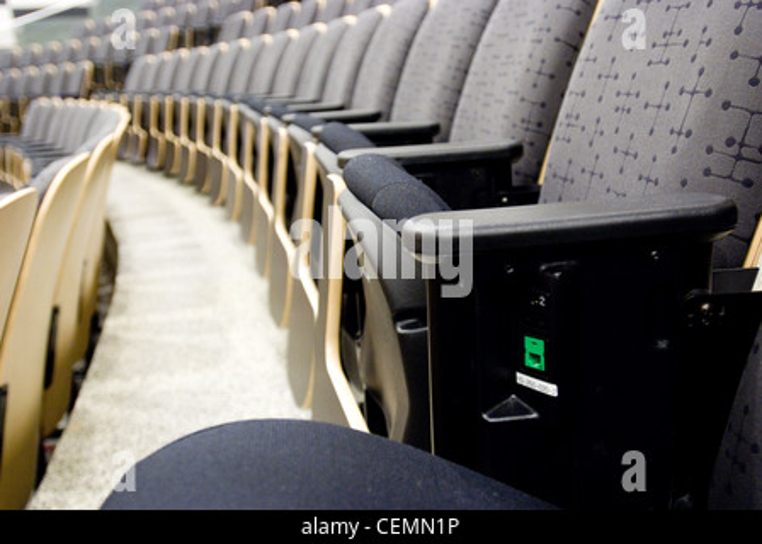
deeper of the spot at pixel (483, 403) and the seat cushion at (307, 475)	The spot at pixel (483, 403).
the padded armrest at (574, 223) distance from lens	122 centimetres.
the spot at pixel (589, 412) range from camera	127 centimetres.
